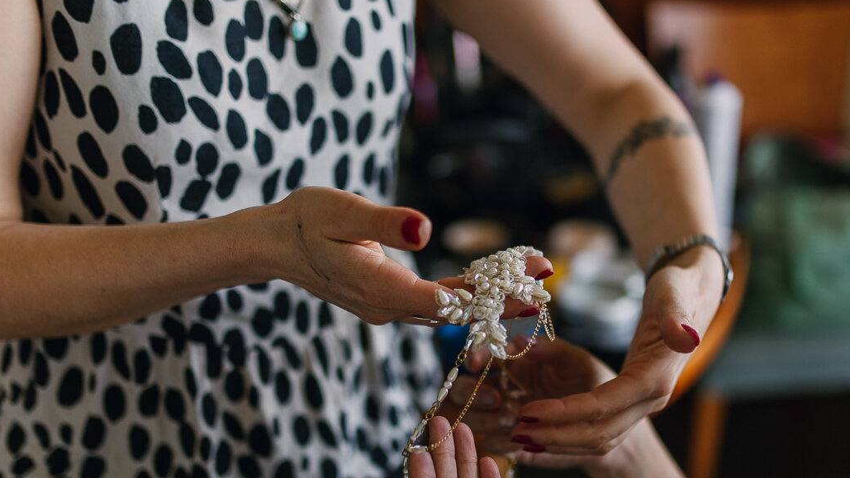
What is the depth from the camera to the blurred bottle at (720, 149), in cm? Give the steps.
Opposite edges: (695, 90), (729, 239)
Physical size parallel to the image plane ≈ 30.1 cm
Size in the image = √((729 - 695)² + (239 - 90)²) = 153 px
Focal length ≈ 910 px
Distance = focal length · physical size / size in the image = 910 · 30.1 / 153 = 179.0 cm
